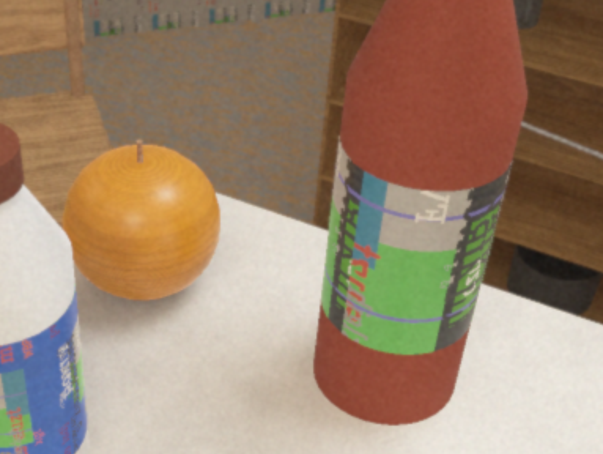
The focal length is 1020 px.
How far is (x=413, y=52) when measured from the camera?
12.83 inches

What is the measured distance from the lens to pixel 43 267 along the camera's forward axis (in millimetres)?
315

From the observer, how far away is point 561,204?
2.021 m

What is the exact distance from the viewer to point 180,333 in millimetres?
446

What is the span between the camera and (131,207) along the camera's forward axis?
1.379 feet

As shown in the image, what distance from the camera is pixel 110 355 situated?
43.2 centimetres

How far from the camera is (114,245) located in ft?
1.382

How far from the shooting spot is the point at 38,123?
192.5cm

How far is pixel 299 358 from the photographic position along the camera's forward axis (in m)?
0.440
